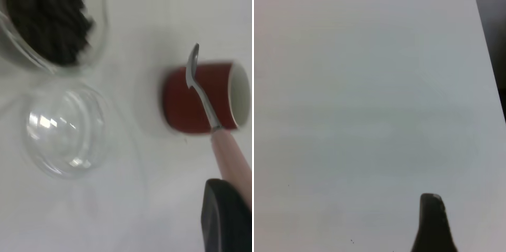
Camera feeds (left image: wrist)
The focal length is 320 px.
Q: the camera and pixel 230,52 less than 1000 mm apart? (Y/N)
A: Y
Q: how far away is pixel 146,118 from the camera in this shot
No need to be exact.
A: 39 cm
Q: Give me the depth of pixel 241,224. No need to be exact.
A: 9 cm
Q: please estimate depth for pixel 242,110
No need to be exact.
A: 41 cm
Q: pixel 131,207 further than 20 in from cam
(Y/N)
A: N
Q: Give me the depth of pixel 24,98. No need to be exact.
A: 26 cm
